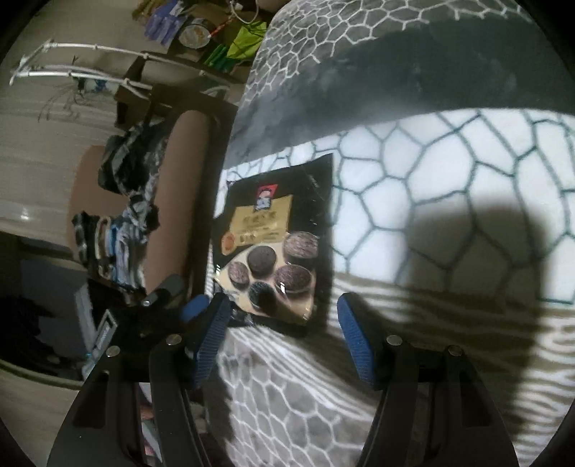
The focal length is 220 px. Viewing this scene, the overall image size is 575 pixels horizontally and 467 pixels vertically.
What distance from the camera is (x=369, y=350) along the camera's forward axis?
0.236ft

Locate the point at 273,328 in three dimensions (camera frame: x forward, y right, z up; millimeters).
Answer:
(154, -7, -65)

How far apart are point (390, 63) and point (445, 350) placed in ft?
0.579

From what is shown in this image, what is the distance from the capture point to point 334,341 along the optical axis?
118mm

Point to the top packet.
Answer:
(272, 244)

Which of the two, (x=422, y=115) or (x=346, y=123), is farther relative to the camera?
(x=346, y=123)

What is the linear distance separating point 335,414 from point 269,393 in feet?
0.217

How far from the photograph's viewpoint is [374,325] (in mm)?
85

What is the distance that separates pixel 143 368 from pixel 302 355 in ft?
0.332

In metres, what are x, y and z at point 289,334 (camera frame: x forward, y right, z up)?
(0.145, 0.004, -0.066)

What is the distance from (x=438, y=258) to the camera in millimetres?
82

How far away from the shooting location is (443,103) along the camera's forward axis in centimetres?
8.0

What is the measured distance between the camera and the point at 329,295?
127 millimetres

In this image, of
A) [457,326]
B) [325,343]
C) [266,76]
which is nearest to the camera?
[457,326]

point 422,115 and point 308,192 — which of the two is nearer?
point 422,115

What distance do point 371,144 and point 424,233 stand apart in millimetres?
63

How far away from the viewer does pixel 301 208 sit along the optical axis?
0.484 feet

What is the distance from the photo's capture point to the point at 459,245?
7.5cm
